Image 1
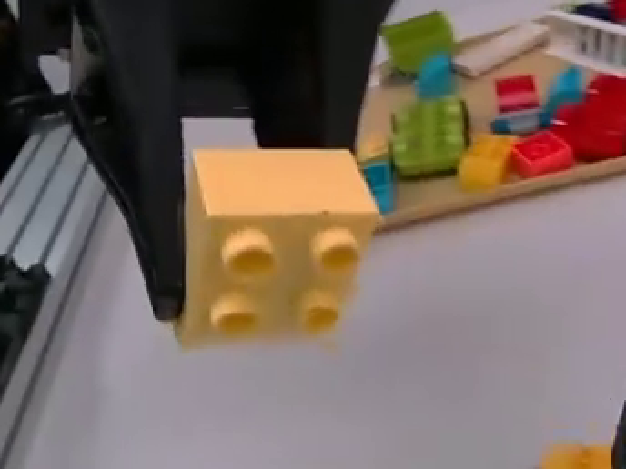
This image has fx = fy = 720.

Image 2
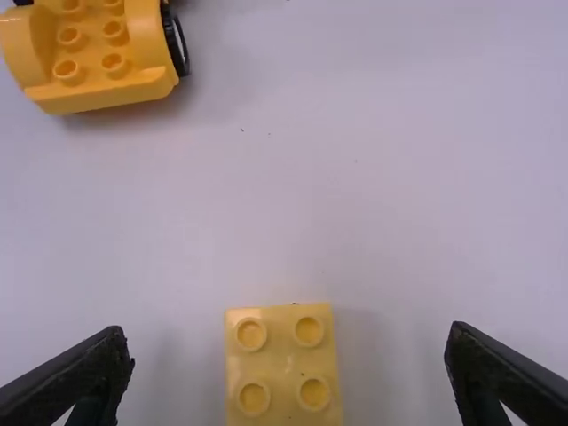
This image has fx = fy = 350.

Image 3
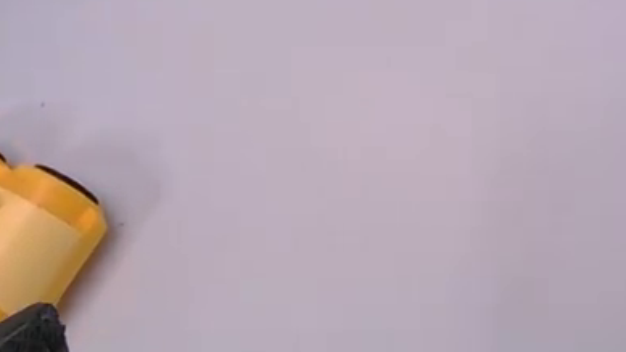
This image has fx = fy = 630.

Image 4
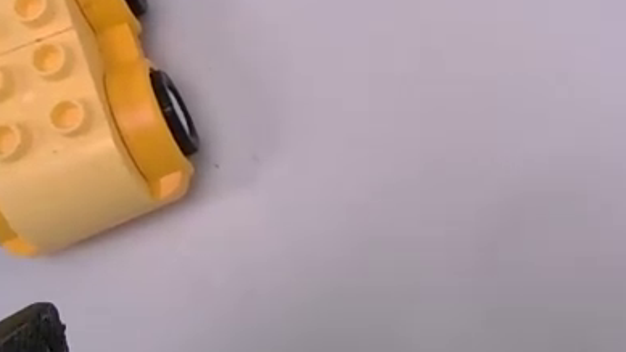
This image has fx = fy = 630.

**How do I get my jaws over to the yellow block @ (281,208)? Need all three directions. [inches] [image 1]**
right: 0.1 inches, up: 0.6 inches and forward: 1.5 inches

